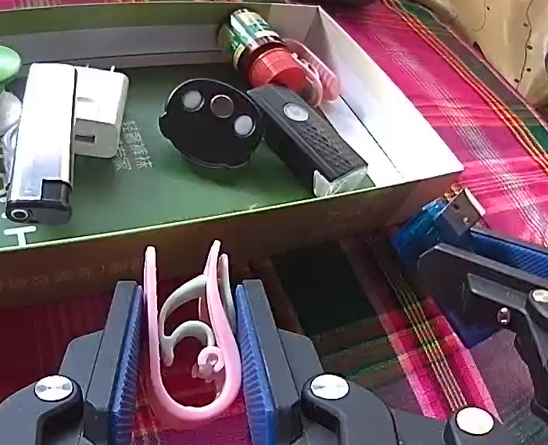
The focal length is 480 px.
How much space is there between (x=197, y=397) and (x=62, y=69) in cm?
14.3

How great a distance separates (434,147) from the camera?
23.9cm

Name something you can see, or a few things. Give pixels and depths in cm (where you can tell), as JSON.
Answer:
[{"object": "pink clip", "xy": [190, 345]}, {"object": "green box", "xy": [186, 243], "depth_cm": 16.0}]

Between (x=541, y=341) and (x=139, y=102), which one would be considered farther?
(x=139, y=102)

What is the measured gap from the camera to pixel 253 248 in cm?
18.6

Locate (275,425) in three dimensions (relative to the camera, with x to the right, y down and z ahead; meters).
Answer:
(0.001, 0.034, 0.076)

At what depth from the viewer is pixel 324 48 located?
0.295m

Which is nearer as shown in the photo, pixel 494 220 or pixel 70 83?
pixel 70 83

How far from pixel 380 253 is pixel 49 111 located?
0.521 ft

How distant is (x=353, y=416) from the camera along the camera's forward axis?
77mm

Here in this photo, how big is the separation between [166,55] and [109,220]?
0.391ft

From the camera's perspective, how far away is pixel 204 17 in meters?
0.254

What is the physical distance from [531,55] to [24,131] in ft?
1.986

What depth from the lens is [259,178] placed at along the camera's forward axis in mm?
226

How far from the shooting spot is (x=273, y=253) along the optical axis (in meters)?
0.199

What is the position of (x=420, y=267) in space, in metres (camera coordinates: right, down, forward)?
(0.052, 0.016, 0.164)

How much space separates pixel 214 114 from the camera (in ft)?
0.687

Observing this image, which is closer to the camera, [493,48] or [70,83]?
[70,83]
